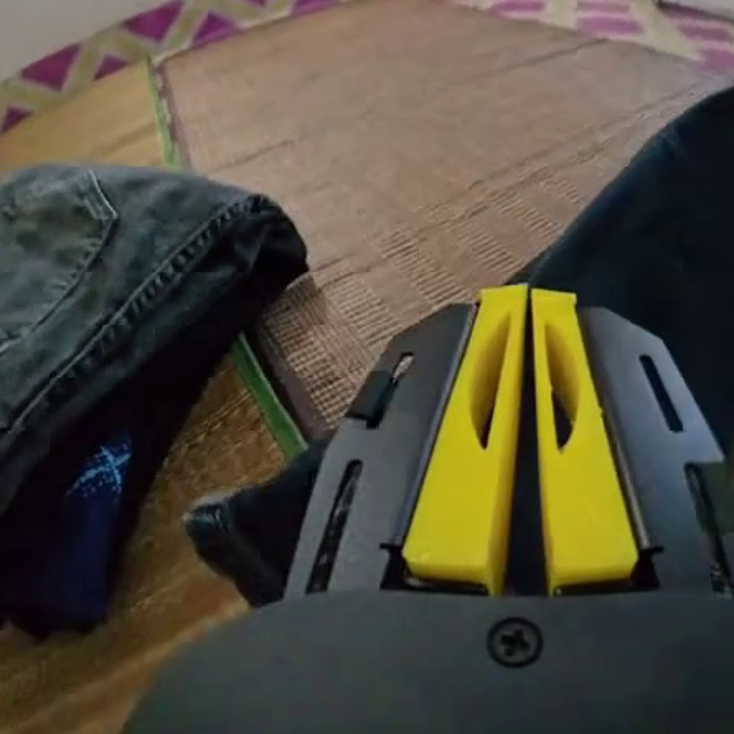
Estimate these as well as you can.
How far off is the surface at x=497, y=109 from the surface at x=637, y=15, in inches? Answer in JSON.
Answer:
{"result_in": 38.1}
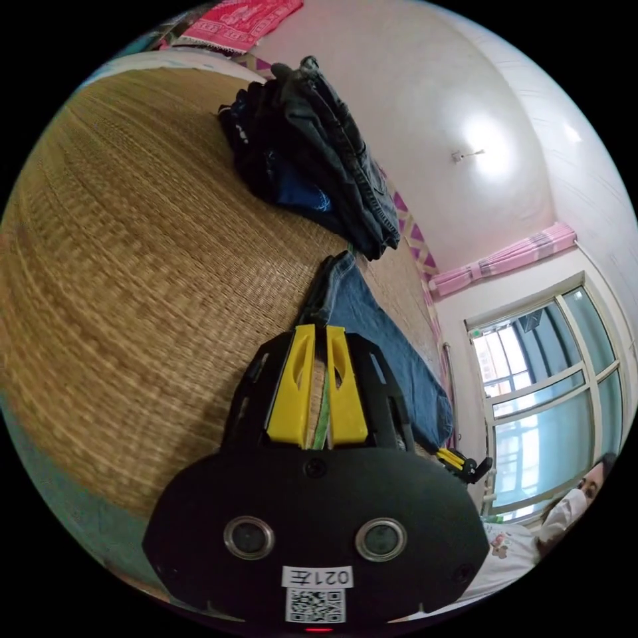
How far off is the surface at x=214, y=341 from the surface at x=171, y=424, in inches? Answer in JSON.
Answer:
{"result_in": 2.6}
